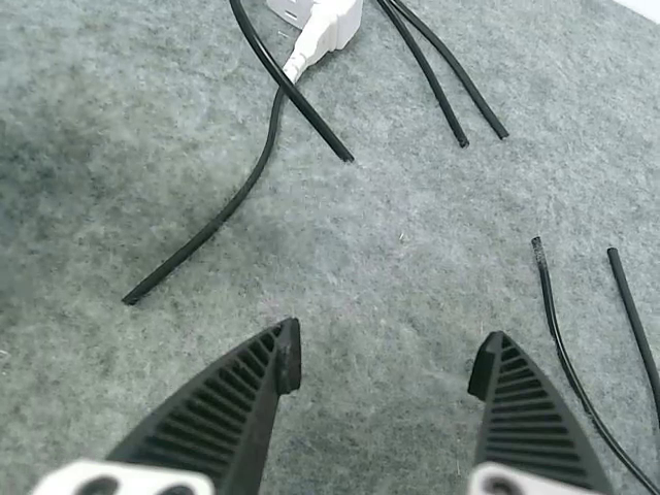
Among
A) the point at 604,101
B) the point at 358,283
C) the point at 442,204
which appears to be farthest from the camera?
the point at 604,101

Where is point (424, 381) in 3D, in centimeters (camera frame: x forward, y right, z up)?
(17.6, 3.2, -5.0)

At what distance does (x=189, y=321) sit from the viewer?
0.163 m

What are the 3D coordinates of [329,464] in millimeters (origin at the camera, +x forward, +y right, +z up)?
(156, -3, -72)

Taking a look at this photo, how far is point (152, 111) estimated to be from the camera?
19.2 centimetres

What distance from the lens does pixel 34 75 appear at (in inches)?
7.26

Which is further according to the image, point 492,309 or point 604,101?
point 604,101

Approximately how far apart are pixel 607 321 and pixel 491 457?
0.154 m

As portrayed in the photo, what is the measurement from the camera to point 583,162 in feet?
0.817

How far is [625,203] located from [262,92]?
0.194m

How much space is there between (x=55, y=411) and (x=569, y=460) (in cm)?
14.1

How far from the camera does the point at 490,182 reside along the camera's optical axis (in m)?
0.225

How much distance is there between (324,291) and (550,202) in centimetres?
12.7

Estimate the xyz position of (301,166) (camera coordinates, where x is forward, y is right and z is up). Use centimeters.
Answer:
(20.0, -1.6, 3.5)

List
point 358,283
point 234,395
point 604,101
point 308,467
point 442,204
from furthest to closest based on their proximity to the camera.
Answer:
point 604,101 > point 442,204 > point 358,283 > point 308,467 > point 234,395

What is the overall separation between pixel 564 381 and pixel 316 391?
0.104 metres

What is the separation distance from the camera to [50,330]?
0.150 meters

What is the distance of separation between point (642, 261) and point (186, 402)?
229 millimetres

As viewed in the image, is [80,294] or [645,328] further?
[645,328]

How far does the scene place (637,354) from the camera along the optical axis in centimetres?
20.7

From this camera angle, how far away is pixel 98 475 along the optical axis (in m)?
0.069

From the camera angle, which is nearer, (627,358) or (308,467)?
(308,467)

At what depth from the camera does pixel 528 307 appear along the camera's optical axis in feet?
0.660
